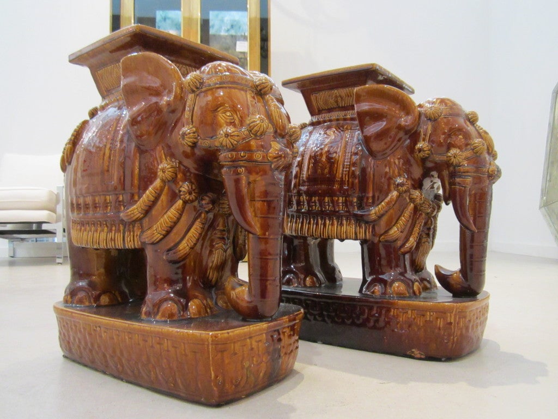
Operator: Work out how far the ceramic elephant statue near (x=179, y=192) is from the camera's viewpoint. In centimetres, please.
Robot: Close to 103.2 centimetres.
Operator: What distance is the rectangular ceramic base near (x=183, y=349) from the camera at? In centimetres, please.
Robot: It's about 96.8 centimetres away.
